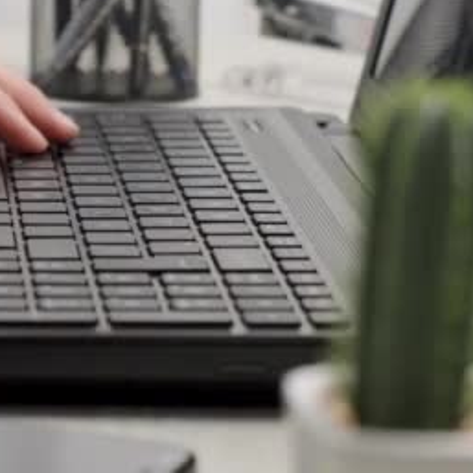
Work out whether the cactus plant at pixel (427, 251) or the laptop keyboard at pixel (135, 230) is the more distant one.
A) the laptop keyboard B) the cactus plant
A
Which one's further back, point (72, 282) or point (177, 92)?
A) point (72, 282) B) point (177, 92)
B
How much distance lies between the laptop keyboard at pixel (135, 230) and point (177, 92), point to point?
A) 704mm B) 323mm C) 3344mm D) 1535mm
B
